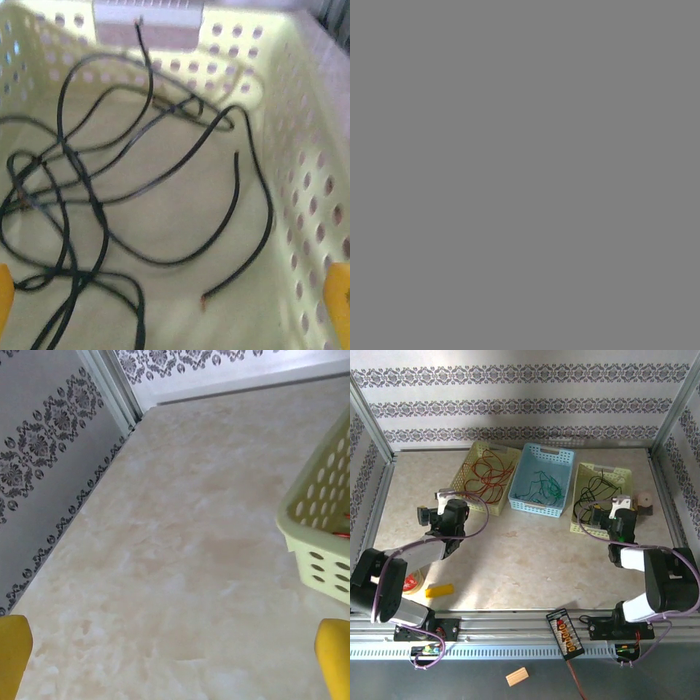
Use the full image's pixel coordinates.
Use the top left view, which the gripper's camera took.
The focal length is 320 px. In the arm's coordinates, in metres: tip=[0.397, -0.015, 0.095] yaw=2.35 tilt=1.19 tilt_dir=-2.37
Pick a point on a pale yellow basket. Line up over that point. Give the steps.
Pale yellow basket: pixel (312, 165)
Where the gripper would land: (166, 345)
Gap right in the image ≈ 0.072 m
Gap up in the image ≈ 0.066 m
Image right, in the arm's axes = (cos(yaw), sin(yaw)) = (cos(2.35), sin(2.35)) = (-0.703, 0.711)
Image up, in the arm's axes = (-sin(yaw), cos(yaw)) = (-0.711, -0.703)
Move = gap right · image right + gap up · image up = 0.072 · (-0.703, 0.711) + 0.066 · (-0.711, -0.703) = (-0.098, 0.005) m
Target = tip + move = (0.397, -0.015) + (-0.098, 0.005) = (0.299, -0.010) m
Length of the move = √((-0.098)² + 0.005²) = 0.098 m
Lined up before moving (within 0.02 m)? 0.098 ≥ 0.02, so no
